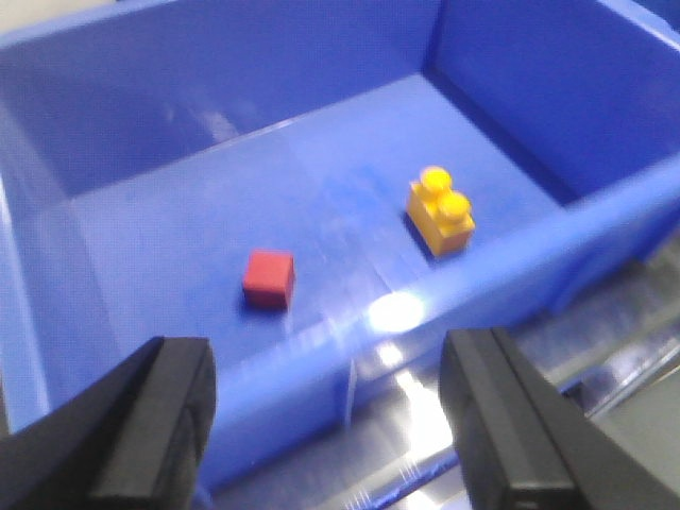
**Estimate how far from the lens the yellow two-stud brick is.**
43.4 centimeters

**Say whether the red cube is located less than 20 centimeters from the camera that shot this. (yes/no)**
no

**How far away from the viewer does the spot at (105,43) sit?**
42.7 centimeters

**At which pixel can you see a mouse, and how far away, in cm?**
mouse not visible

